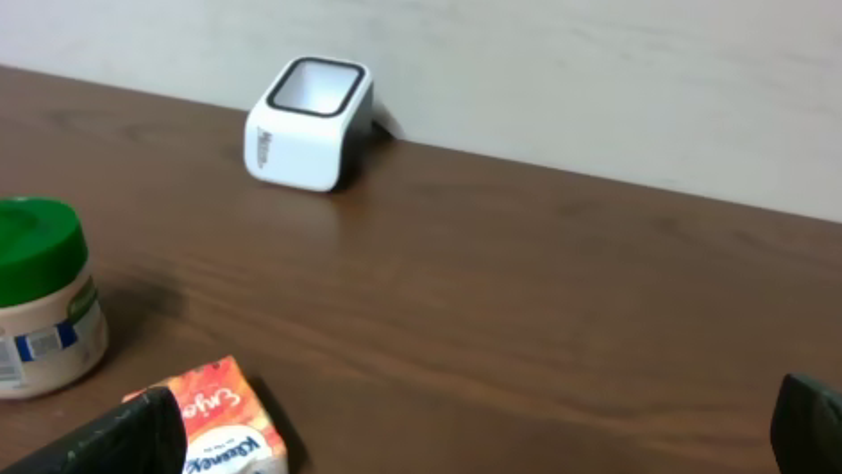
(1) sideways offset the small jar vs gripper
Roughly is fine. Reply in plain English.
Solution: The off-center distance of the small jar from the gripper centerline is 207 millimetres to the left.
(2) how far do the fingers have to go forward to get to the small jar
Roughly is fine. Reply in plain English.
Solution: Counting only the direction the gripper points, the small jar is ahead of the jaw tips by 150 millimetres.
